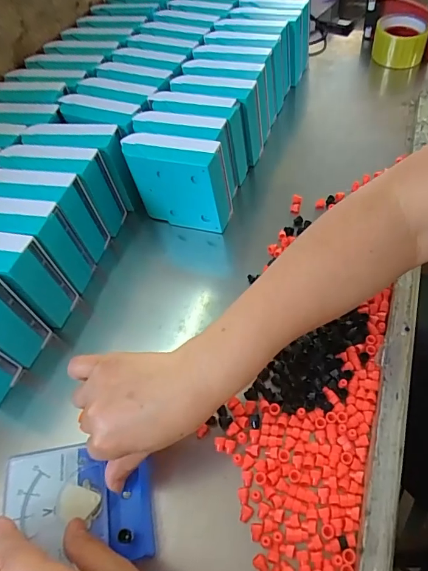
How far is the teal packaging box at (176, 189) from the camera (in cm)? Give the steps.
Edges: (122, 140), (224, 231)
Physical span ≈ 16.6 cm
Span in pixels = √((224 − 122)² + (231 − 140)²) = 137 px
Focal length ≈ 400 px
Depth = focal length × physical span / span in pixels = 400 × 16.6 / 137 = 48.5 cm
